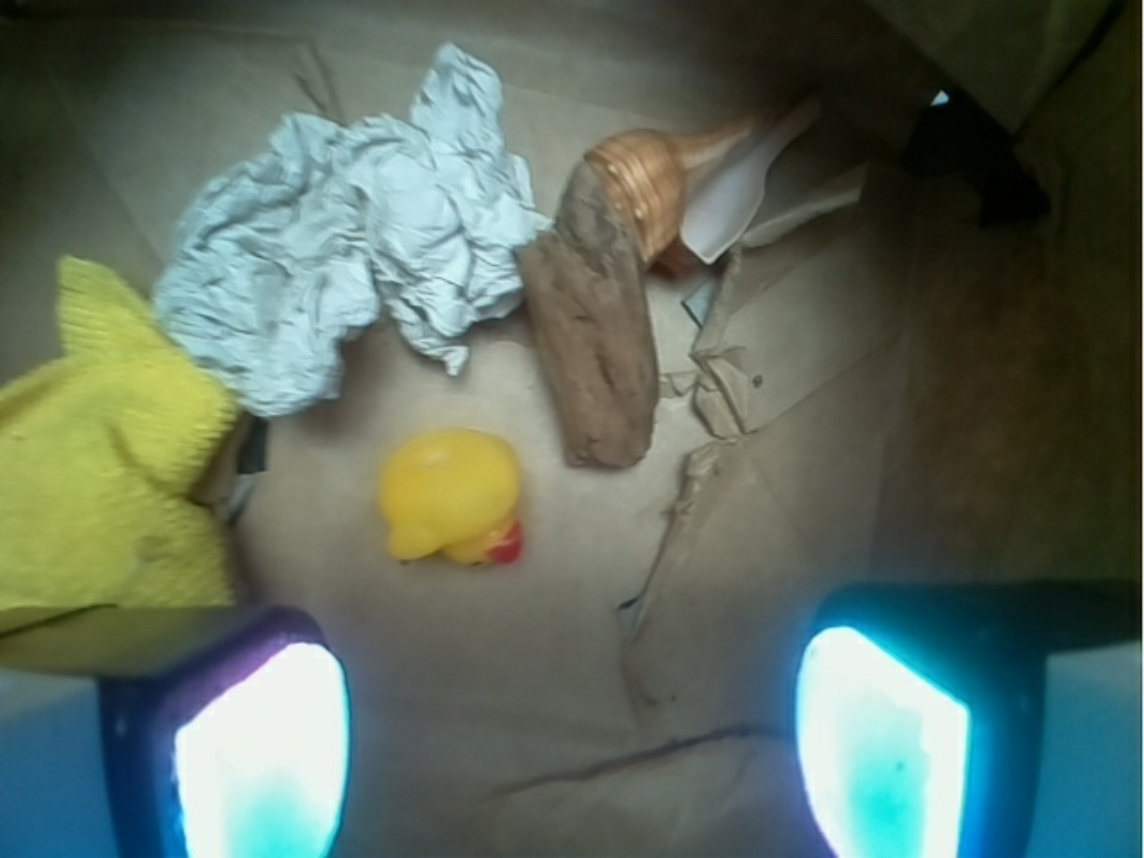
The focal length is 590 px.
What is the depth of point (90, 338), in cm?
11.5
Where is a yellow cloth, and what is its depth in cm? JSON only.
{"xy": [99, 449], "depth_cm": 10.0}
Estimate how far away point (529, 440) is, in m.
0.14
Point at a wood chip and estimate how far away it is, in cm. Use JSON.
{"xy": [590, 340], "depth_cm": 11.2}
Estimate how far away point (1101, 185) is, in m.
0.08
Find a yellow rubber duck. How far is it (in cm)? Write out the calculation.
Location: (456, 496)
Edges: (380, 506), (520, 469)
Apparent size = √((520 − 380)² + (506 − 469)²) = 145 px
Real size ≈ 3.1 cm
Depth = focal length × real size / apparent size = 590 × 3.1 / 145 = 12.6 cm
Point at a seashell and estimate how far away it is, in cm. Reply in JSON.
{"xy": [647, 174], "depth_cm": 11.4}
